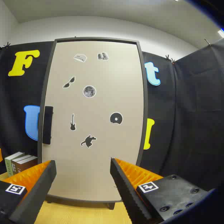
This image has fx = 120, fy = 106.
- What's the z-distance of the black vertical handle @ (47, 124) from the camera? Use millimeters.
- 337 millimeters
- in the picture how much farther away the spot at pixel (33, 79) is than the tall beige cabinet @ (94, 120)
Use millimeters.
- 358 millimeters
- Is the spot at pixel (8, 136) nearer the camera than the spot at pixel (56, 46), or is it the reverse?
- The spot at pixel (56, 46)
- Distance, the black vertical handle @ (47, 124) to the tall beige cabinet @ (94, 120)? Use millimeters.
- 162 millimeters
- Tell me the distance from the viewpoint to the spot at pixel (106, 150). Use millimeters.
- 371 millimeters
